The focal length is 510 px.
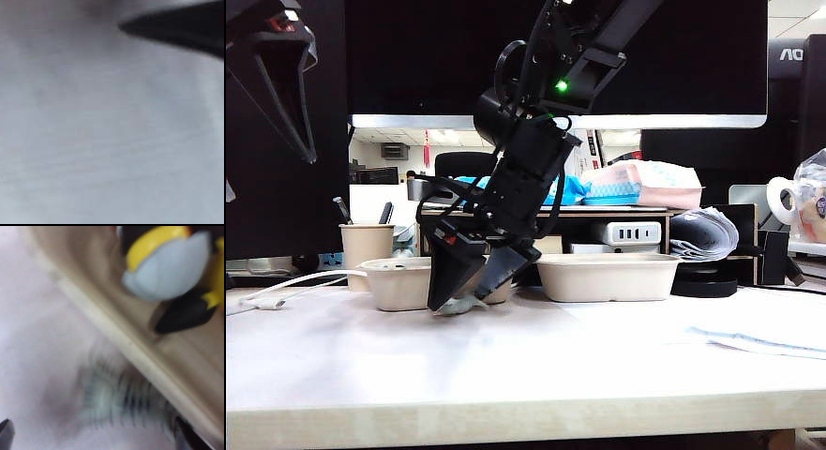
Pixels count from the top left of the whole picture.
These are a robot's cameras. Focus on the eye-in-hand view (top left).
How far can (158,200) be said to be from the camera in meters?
0.254

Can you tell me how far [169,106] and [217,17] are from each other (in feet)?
0.258

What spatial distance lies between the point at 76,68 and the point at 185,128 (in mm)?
65

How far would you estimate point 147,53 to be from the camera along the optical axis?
260 mm

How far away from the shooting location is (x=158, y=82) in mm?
261

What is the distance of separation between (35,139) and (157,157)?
6.3cm

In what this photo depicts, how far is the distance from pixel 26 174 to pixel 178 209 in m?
0.081

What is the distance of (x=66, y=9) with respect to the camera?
0.246 meters

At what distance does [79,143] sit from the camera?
0.241 meters

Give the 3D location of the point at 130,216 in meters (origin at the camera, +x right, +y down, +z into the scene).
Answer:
(0.009, 0.052, 0.247)

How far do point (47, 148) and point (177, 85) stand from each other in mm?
76

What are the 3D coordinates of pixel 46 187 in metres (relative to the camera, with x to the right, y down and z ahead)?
(-0.030, 0.035, 0.233)

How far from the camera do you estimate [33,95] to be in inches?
9.26

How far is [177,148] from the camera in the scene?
26.1cm

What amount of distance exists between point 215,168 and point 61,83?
0.094 meters

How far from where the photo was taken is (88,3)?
0.822 feet

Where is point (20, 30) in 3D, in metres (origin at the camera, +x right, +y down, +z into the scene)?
(-0.042, -0.037, 0.236)

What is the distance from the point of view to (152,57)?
0.261 m
